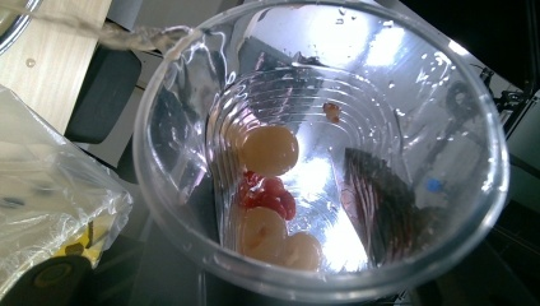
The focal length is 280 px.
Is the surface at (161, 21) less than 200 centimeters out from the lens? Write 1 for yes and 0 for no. 1
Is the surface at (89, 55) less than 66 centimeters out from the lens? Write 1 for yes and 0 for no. 1
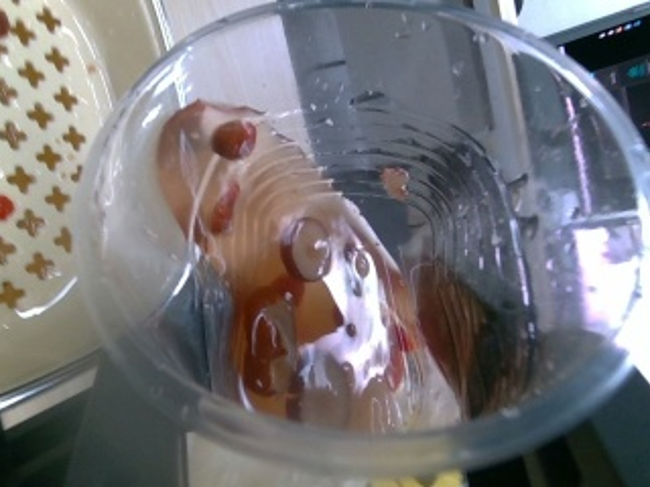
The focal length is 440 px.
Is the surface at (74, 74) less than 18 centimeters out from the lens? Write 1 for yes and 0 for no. 1
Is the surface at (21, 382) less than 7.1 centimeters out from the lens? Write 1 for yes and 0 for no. 0
